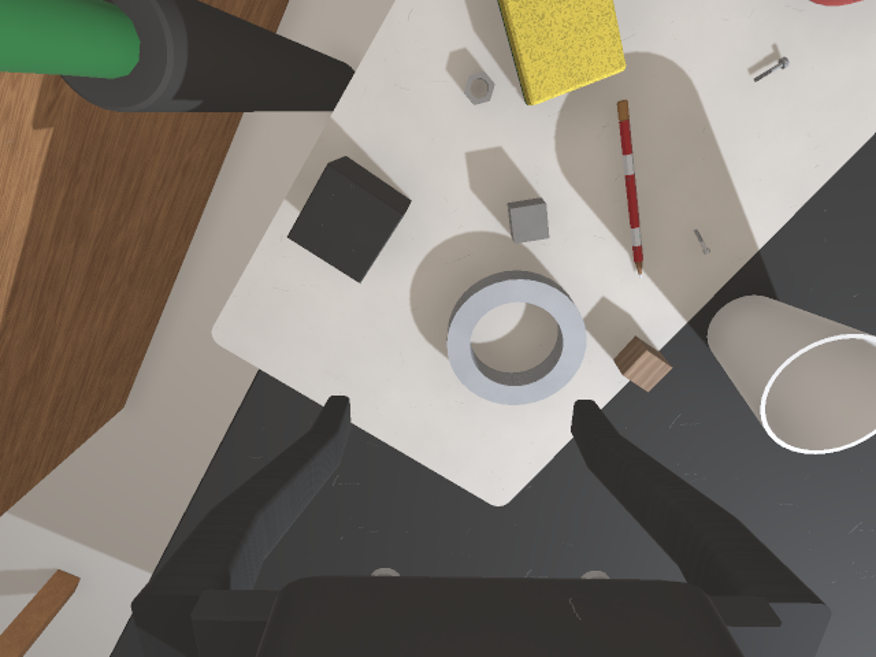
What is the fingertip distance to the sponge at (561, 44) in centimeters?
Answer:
26.7
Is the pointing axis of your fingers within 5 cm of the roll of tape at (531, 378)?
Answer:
No
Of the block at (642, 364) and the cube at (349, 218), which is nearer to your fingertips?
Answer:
cube
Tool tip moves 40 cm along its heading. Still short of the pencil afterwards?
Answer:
No
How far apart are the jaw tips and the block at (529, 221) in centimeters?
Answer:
23.6
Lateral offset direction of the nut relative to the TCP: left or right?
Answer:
right
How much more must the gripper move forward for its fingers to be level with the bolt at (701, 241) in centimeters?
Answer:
24.4
